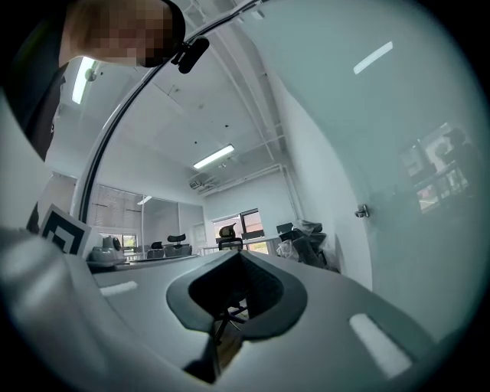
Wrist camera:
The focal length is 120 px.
(1) Depth reading at point (269, 108)? Tell me briefly.
Solution: Point (269, 108) appears at a camera distance of 2.28 m.
(2) Depth difference? point (180, 224) vs. point (147, 154). Answer in a sentence.
Solution: The depth of point (180, 224) minus the depth of point (147, 154) comes out to 0.77 m.
(3) Does point (152, 172) sit beyond the 6.3 m mark from the camera? True or false?
Solution: False.
(4) need distance point (147, 154) to point (269, 108)
Tell me briefly.
Solution: The straight-line distance between point (147, 154) and point (269, 108) is 3.63 m.
